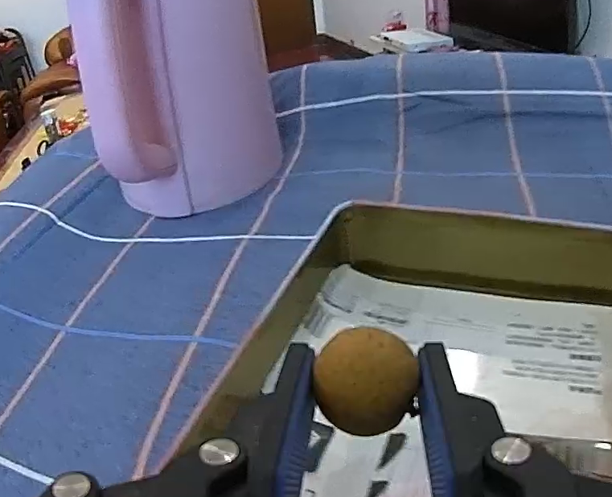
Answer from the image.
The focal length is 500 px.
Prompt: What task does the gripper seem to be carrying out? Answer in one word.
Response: Grasping

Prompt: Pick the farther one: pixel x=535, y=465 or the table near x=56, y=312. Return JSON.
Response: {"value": "table near x=56, y=312"}

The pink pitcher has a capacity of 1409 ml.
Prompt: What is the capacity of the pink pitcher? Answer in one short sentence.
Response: The pink pitcher has a capacity of 1409 ml.

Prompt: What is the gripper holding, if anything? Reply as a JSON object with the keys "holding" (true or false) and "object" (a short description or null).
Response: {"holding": true, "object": "round brown ball-like object"}

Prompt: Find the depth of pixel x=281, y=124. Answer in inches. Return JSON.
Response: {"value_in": 17.2}

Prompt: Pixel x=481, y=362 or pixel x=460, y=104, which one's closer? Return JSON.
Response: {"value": "pixel x=481, y=362"}

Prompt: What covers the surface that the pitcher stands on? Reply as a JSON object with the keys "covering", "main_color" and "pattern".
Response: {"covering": "cloth", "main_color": "blue", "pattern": "checked lines"}

